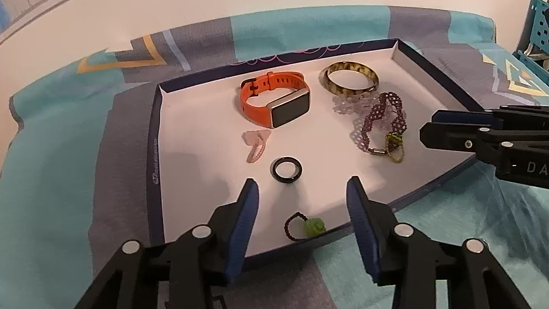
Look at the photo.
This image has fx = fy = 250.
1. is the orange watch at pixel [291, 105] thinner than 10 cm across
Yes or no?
yes
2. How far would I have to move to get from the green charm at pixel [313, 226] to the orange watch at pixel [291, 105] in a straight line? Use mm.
104 mm
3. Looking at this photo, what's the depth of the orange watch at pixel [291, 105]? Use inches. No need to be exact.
8 in
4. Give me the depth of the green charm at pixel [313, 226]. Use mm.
147 mm
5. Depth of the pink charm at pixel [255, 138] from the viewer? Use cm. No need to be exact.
20 cm
